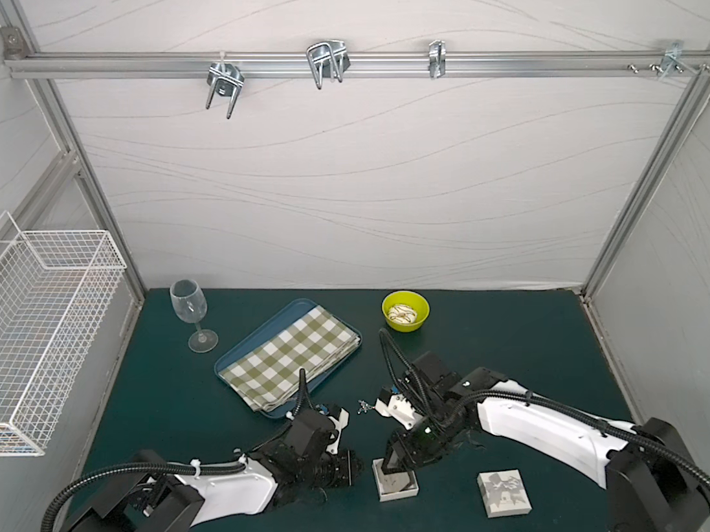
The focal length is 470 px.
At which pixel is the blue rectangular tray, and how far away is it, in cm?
(265, 334), 114.1 cm
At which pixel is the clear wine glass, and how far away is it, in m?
(188, 299), 0.997 m
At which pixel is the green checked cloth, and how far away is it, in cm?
(266, 378), 105.9 cm
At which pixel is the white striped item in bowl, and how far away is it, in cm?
(402, 313), 115.4 cm
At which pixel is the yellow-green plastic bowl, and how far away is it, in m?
(419, 303), 1.165 m
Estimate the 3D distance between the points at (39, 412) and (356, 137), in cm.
72.2
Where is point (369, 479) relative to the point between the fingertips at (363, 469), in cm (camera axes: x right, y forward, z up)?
1.3, 1.6, -2.3
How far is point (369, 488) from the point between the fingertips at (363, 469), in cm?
4.1
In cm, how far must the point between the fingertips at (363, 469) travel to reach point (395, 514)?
10.0
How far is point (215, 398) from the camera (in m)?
1.046
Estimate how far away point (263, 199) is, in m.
1.057
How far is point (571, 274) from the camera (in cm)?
123.6
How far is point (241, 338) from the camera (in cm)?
112.4
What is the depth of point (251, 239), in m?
1.137
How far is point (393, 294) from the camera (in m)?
1.168
